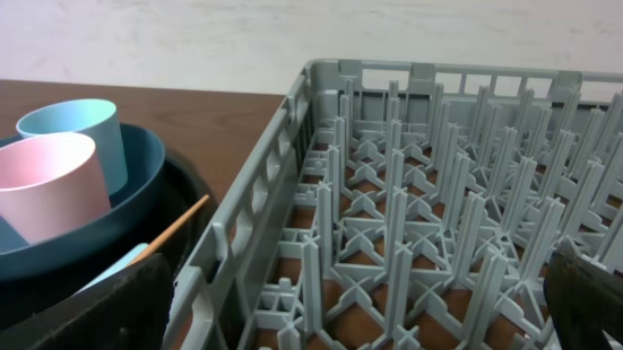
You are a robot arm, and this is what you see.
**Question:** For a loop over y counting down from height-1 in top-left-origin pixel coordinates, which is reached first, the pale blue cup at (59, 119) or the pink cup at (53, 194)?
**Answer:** the pink cup

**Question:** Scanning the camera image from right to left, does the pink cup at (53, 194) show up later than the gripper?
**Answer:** yes

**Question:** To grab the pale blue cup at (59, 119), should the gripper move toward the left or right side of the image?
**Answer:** left

